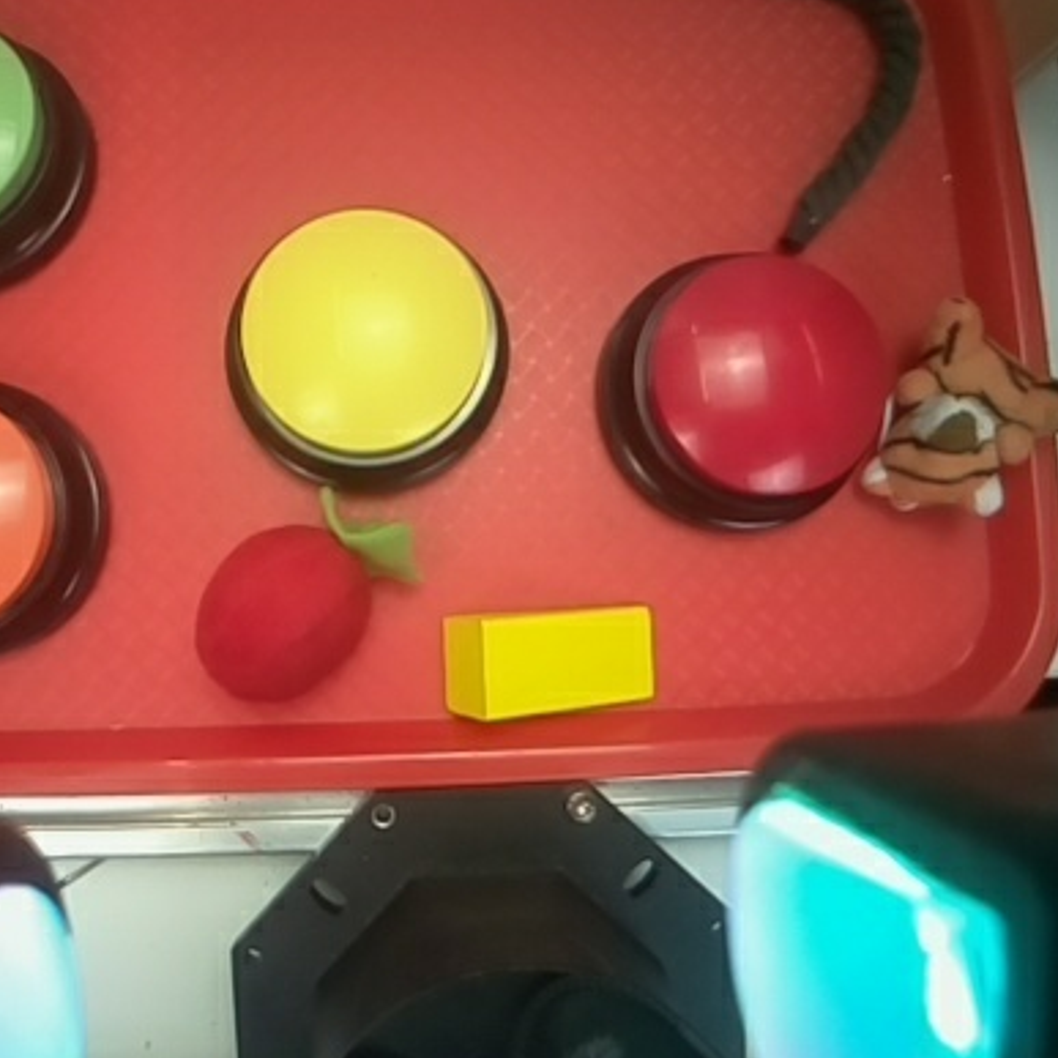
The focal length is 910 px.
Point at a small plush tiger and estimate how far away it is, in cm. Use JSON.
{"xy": [971, 414], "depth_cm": 25.4}
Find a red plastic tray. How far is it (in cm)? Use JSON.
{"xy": [280, 53], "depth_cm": 29.7}
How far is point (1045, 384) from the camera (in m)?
0.257
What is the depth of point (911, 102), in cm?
29.1
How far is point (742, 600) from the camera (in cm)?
28.6
